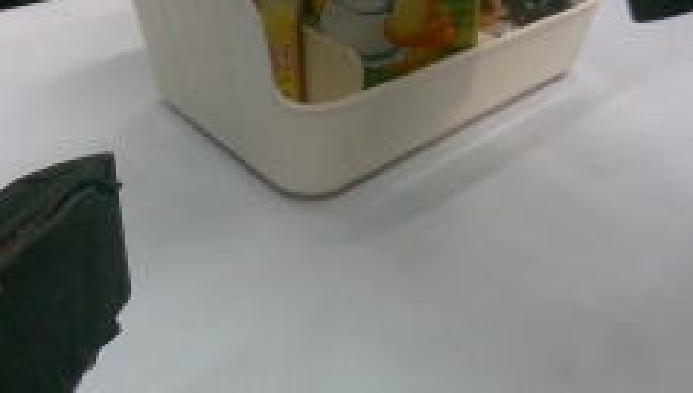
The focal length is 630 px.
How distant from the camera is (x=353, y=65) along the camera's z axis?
23.7 cm

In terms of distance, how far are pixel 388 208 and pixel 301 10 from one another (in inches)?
3.47

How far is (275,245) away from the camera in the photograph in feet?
0.807

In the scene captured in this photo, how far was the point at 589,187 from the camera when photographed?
281mm

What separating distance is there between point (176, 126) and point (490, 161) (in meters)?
0.152

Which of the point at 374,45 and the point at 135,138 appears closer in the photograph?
the point at 374,45

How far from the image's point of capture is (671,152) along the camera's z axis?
0.304m

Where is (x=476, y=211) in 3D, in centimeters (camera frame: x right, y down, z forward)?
(5.5, 0.6, 26.5)

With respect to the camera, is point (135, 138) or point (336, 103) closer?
point (336, 103)

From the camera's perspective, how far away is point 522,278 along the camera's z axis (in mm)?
236

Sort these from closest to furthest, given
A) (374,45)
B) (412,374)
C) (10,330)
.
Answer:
1. (10,330)
2. (412,374)
3. (374,45)

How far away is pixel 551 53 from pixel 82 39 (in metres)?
0.272

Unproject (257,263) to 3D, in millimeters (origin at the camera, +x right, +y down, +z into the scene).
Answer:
(-33, 25, 238)

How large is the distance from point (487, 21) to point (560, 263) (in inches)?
5.72

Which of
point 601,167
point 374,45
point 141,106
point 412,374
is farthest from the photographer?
point 141,106

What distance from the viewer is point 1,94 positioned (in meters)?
0.325

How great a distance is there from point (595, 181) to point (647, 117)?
7.5cm

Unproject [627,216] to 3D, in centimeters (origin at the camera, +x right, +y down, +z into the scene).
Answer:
(12.0, 0.9, 26.6)

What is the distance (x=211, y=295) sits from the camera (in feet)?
0.739

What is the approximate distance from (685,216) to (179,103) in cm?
23.6

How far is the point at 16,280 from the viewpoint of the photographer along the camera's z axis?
0.221 feet

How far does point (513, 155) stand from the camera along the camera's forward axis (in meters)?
0.298

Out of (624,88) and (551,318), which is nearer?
(551,318)
